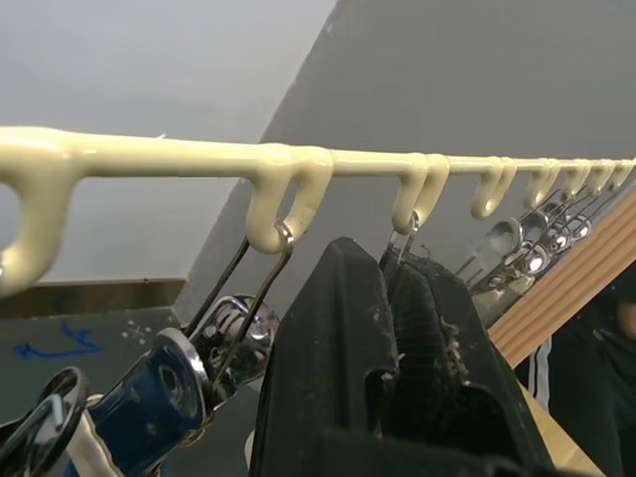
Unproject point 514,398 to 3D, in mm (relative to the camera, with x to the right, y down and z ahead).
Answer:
(26, 22, 63)

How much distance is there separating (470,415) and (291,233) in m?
0.046

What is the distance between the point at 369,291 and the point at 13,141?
5.3 centimetres

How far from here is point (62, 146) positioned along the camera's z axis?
2.59 inches

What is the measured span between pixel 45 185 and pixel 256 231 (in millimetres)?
36

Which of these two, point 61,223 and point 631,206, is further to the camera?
point 631,206

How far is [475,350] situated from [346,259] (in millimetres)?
26

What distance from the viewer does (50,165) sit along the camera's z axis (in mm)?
65

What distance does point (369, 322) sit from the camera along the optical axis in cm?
6.8

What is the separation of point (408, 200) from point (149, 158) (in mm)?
56

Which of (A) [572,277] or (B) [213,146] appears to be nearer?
(B) [213,146]

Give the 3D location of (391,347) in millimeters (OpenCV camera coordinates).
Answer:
(10, 15, 65)

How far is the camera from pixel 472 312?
7.4cm

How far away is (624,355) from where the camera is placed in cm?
94.0

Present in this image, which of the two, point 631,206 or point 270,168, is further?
point 631,206

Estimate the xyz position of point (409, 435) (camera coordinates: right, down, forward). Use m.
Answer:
(0.013, 0.027, 0.066)

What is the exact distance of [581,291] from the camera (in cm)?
47.1

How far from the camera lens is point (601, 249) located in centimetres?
44.9

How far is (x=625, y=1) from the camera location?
0.557 meters

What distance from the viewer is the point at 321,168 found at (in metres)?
0.088

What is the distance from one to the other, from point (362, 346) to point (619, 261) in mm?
476
